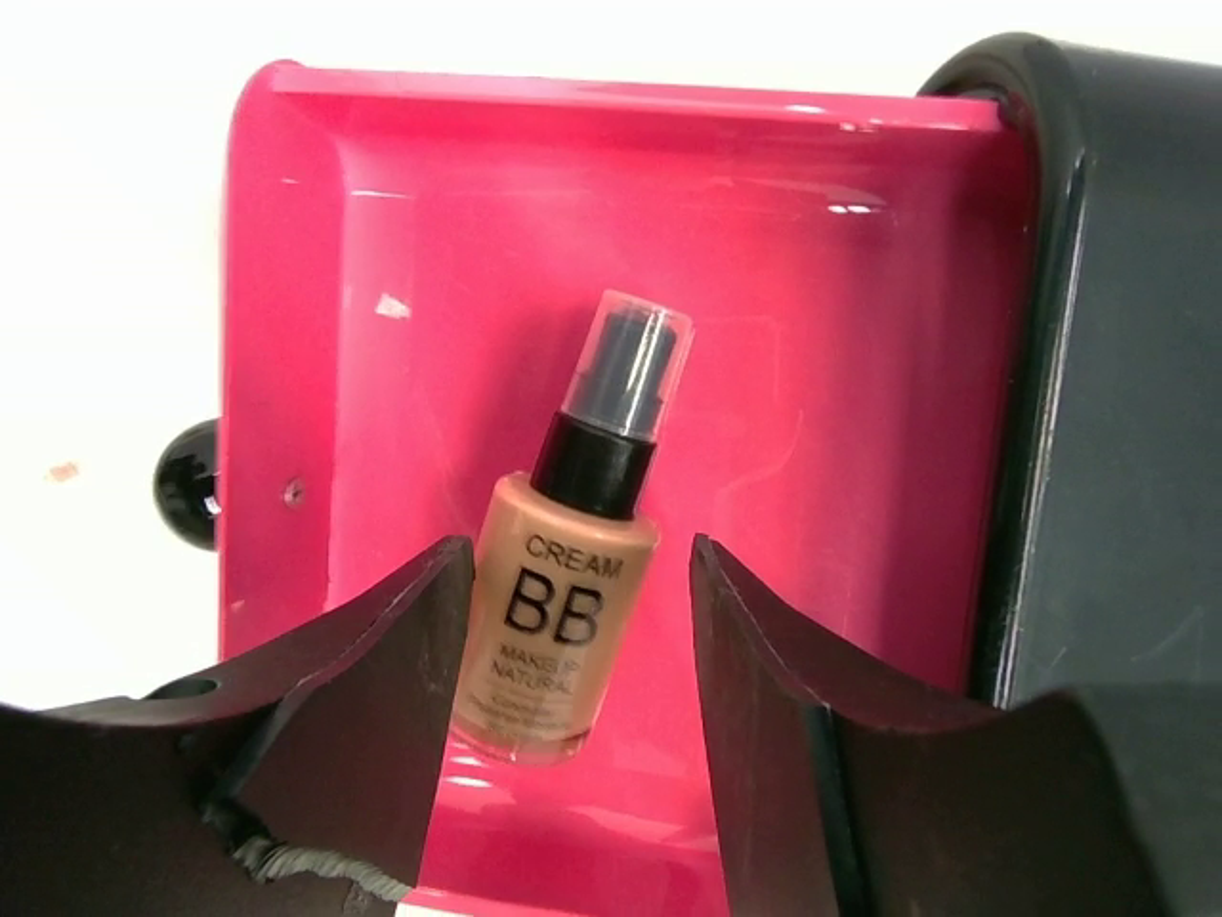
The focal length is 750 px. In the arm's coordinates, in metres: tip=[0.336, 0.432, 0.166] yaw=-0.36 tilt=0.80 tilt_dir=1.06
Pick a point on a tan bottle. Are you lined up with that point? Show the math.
Tan bottle: at (568, 621)
Going straight down, the gripper lands at: (579, 553)
Offset right in the image ≈ -0.003 m
Offset up in the image ≈ -0.012 m
Image right, in the arm's axes = (cos(yaw), sin(yaw)) = (cos(-0.36), sin(-0.36)) = (0.936, -0.352)
Image up, in the arm's axes = (-sin(yaw), cos(yaw)) = (0.352, 0.936)
Move = offset right × image right + offset up × image up = -0.003 × (0.936, -0.352) + (-0.012) × (0.352, 0.936) = (-0.007, -0.010) m
Target = tip + move = (0.336, 0.432) + (-0.007, -0.010) = (0.329, 0.422) m
Length of the move = √((-0.007)² + (-0.010)²) = 0.012 m
Lined up (within 0.02 m)? 0.012 < 0.02, so yes
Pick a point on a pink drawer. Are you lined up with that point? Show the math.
Pink drawer: at (841, 478)
Going straight down, the gripper lands at: (579, 553)
Offset right in the image ≈ 0.060 m
Offset up in the image ≈ 0.014 m
Image right, in the arm's axes = (cos(yaw), sin(yaw)) = (cos(-0.36), sin(-0.36)) = (0.936, -0.352)
Image up, in the arm's axes = (-sin(yaw), cos(yaw)) = (0.352, 0.936)
Move = offset right × image right + offset up × image up = 0.060 × (0.936, -0.352) + 0.014 × (0.352, 0.936) = (0.061, -0.008) m
Target = tip + move = (0.336, 0.432) + (0.061, -0.008) = (0.397, 0.424) m
Length of the move = √(0.061² + (-0.008)²) = 0.062 m
Lined up (within 0.02 m)? 0.062 ≥ 0.02, so no
